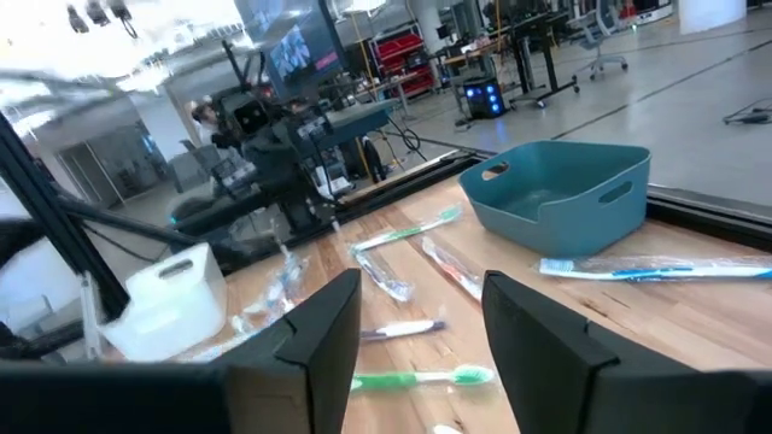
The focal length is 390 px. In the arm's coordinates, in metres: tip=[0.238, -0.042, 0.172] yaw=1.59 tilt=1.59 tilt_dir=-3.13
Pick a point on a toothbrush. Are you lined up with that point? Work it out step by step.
Toothbrush: at (467, 375)
Going straight down, the gripper lands: below the picture
Gap right in the picture ≈ -0.006 m
Gap up in the picture ≈ 0.152 m
Picture right, in the arm's axes = (cos(yaw), sin(yaw)) = (cos(1.59), sin(1.59)) = (-0.019, 1.000)
Picture up, in the arm's axes = (-sin(yaw), cos(yaw)) = (-1.000, -0.019)
Move = gap right × picture right + gap up × picture up = -0.006 × (-0.019, 1.000) + 0.152 × (-1.000, -0.019) = (-0.152, -0.009) m
Goal = tip + move = (0.238, -0.042) + (-0.152, -0.009) = (0.086, -0.051) m
Length of the move = √((-0.152)² + (-0.009)²) = 0.152 m
Lined up (within 0.02 m)? 0.152 ≥ 0.02, so no
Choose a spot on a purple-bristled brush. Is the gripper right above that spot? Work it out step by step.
Purple-bristled brush: at (408, 327)
Going straight down, the gripper lands: below the picture
Gap right in the picture ≈ -0.051 m
Gap up in the picture ≈ 0.243 m
Picture right, in the arm's axes = (cos(yaw), sin(yaw)) = (cos(1.59), sin(1.59)) = (-0.019, 1.000)
Picture up, in the arm's axes = (-sin(yaw), cos(yaw)) = (-1.000, -0.019)
Move = gap right × picture right + gap up × picture up = -0.051 × (-0.019, 1.000) + 0.243 × (-1.000, -0.019) = (-0.242, -0.056) m
Goal = tip + move = (0.238, -0.042) + (-0.242, -0.056) = (-0.004, -0.098) m
Length of the move = √((-0.242)² + (-0.056)²) = 0.248 m
Lined up (within 0.02 m)? 0.248 ≥ 0.02, so no
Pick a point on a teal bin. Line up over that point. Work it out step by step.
Teal bin: at (561, 217)
Going straight down, the gripper lands: below the picture
Gap right in the picture ≈ 0.123 m
Gap up in the picture ≈ 0.252 m
Picture right, in the arm's axes = (cos(yaw), sin(yaw)) = (cos(1.59), sin(1.59)) = (-0.019, 1.000)
Picture up, in the arm's axes = (-sin(yaw), cos(yaw)) = (-1.000, -0.019)
Move = gap right × picture right + gap up × picture up = 0.123 × (-0.019, 1.000) + 0.252 × (-1.000, -0.019) = (-0.254, 0.118) m
Goal = tip + move = (0.238, -0.042) + (-0.254, 0.118) = (-0.016, 0.076) m
Length of the move = √((-0.254)² + 0.118²) = 0.280 m
Lined up before moving (within 0.02 m)? 0.280 ≥ 0.02, so no
